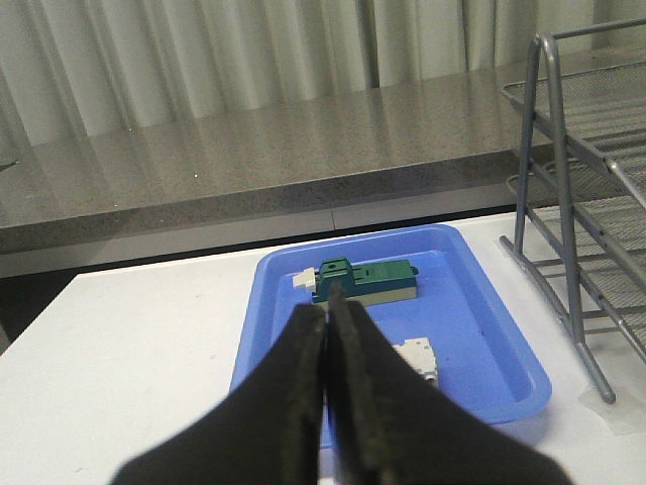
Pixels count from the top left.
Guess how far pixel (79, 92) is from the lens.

126.5 cm.

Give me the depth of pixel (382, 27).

115.0 cm.

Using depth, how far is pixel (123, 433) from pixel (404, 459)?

47.1 cm.

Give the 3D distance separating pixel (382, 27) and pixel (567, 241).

87.0 cm.

